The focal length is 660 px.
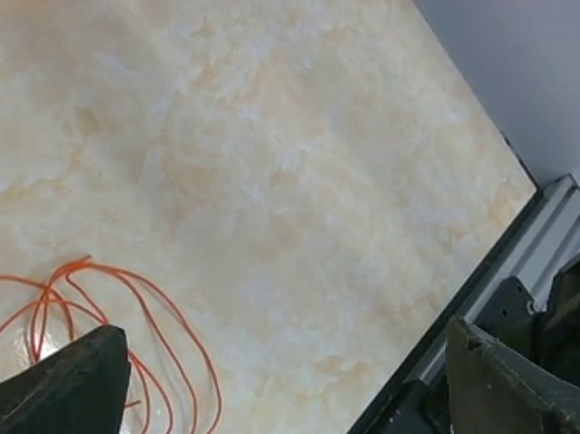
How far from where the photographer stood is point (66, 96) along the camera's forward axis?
425mm

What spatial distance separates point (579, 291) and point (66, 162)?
0.36 metres

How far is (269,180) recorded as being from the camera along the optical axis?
0.50 meters

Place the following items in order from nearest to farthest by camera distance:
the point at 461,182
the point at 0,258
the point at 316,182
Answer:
the point at 0,258, the point at 316,182, the point at 461,182

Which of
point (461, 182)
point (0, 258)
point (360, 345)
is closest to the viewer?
point (0, 258)

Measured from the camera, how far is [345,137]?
0.57 meters

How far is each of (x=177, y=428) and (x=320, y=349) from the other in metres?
0.13

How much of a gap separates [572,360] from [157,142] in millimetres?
328

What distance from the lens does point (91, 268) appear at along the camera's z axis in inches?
15.44

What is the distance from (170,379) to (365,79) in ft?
1.15

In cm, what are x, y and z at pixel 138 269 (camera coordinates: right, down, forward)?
(-9.5, 3.4, 41.0)

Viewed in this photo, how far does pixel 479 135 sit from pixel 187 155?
36.5 cm

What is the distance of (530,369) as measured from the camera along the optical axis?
11.1 centimetres

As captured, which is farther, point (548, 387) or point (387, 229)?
point (387, 229)

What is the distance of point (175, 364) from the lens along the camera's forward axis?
40.1 centimetres

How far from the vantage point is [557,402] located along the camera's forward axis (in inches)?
3.71

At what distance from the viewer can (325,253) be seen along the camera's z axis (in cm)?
51.1

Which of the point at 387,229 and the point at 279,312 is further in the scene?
the point at 387,229

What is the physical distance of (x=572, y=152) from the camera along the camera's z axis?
773 mm

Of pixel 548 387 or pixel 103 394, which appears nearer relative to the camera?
pixel 548 387

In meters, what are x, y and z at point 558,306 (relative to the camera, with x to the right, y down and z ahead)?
(0.195, 0.066, 0.476)

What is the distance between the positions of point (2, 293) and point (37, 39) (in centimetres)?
17.3

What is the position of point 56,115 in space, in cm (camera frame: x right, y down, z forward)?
(-14.8, -6.4, 41.6)
